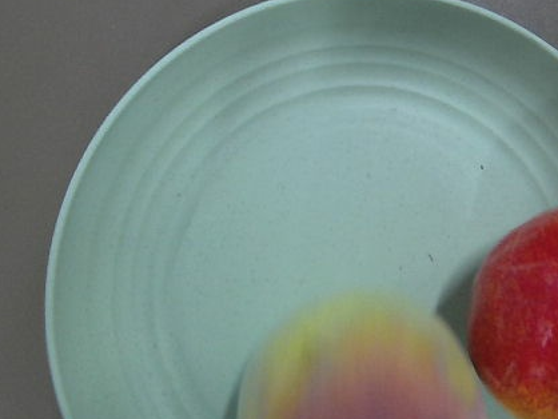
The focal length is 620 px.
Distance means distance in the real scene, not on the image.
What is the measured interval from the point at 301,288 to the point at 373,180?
0.168 ft

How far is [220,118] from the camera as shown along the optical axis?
0.790 ft

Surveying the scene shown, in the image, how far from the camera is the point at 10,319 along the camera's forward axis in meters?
0.261

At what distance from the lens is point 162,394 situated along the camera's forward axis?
9.58 inches

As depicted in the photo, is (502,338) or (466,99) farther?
(466,99)

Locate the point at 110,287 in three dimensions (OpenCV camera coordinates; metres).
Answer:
(-0.063, 0.029, 0.239)

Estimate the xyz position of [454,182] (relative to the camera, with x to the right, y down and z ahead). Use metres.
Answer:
(0.070, -0.011, 0.240)

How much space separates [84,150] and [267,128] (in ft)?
0.251

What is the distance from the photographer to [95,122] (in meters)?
0.259

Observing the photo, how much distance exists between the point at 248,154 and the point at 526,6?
13.0cm

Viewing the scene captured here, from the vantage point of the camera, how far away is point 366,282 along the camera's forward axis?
0.793ft

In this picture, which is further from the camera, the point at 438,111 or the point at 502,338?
the point at 438,111

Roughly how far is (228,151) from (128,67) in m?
0.057

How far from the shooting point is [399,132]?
0.242 m

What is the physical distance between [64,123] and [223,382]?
0.123 m

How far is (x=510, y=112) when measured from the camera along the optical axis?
234 mm

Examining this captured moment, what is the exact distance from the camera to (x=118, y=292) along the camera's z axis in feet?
0.789

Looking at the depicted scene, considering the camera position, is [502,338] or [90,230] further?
[90,230]

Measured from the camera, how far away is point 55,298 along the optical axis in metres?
0.230

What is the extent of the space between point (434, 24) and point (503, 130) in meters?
0.050

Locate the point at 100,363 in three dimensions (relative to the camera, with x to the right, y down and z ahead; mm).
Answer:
(-66, 57, 240)
